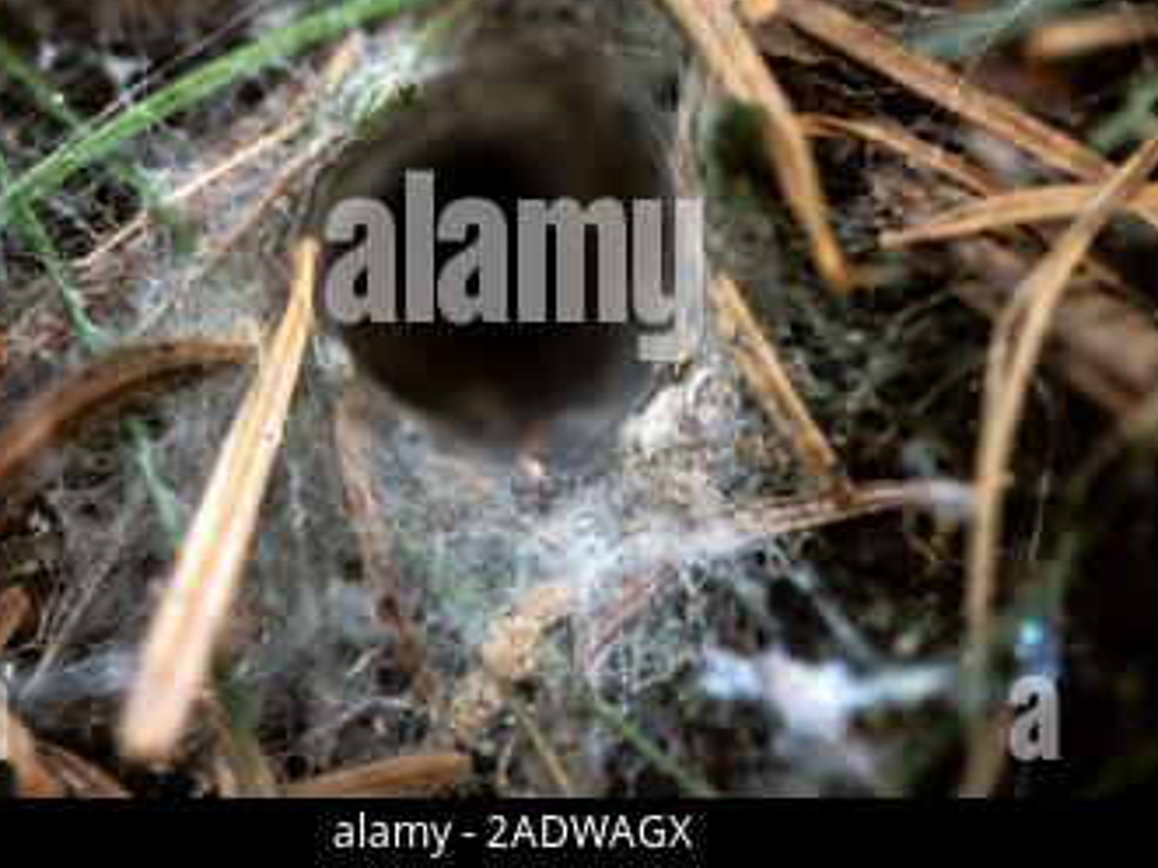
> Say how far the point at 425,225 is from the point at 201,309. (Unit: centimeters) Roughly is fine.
About 2 cm.
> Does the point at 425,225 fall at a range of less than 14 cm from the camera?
yes
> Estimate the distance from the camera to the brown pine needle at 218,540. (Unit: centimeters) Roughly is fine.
It's 5 cm away.
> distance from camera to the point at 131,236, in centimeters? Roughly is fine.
Around 6 cm.
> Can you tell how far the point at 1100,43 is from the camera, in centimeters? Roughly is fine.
6 cm from the camera.
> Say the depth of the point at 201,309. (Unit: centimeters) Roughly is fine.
The camera is 6 cm from the point at 201,309.
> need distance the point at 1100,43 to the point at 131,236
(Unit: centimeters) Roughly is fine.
About 4 cm, straight-line.
